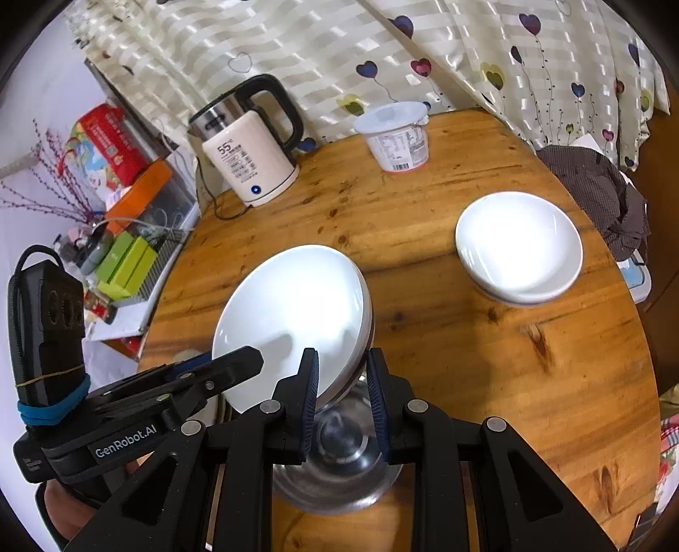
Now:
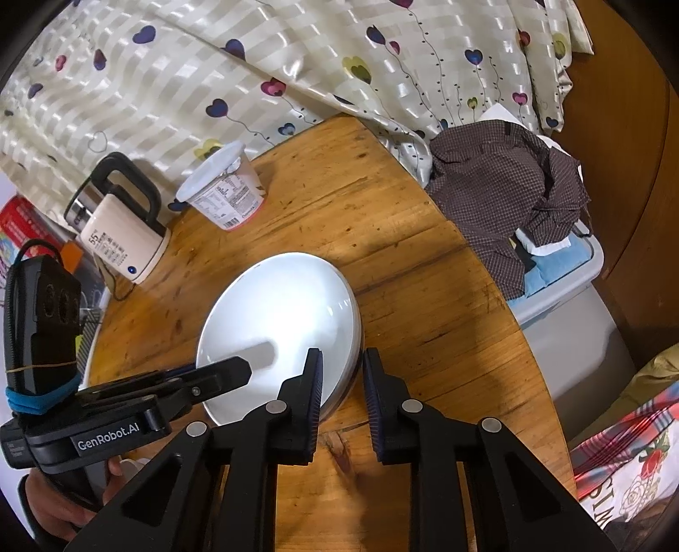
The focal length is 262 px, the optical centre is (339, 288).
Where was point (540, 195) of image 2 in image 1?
[616, 218]
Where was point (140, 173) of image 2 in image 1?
[292, 101]
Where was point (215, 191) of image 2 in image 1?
[403, 134]
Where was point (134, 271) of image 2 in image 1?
[258, 191]
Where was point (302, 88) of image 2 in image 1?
[459, 78]
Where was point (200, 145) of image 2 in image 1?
[341, 96]
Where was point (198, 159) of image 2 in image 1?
[340, 108]
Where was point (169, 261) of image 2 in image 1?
[305, 190]
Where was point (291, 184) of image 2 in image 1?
[453, 152]
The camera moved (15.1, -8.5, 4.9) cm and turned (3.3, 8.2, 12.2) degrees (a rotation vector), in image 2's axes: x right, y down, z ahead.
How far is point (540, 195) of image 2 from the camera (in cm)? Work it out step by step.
Same point in image 1: (616, 218)
Lens distortion: too large to triangulate
Estimated depth ~ 34.8 cm
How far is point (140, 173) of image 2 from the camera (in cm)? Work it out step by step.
Same point in image 1: (292, 101)
Lens distortion: too large to triangulate
Estimated depth ~ 33.9 cm
